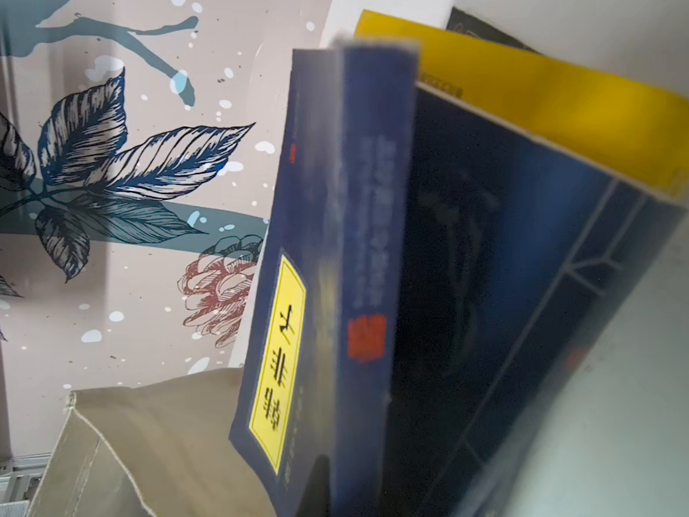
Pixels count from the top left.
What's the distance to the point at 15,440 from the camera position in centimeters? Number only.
80.6
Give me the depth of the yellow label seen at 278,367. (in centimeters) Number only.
16.3
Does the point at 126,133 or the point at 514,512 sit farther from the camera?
point at 126,133
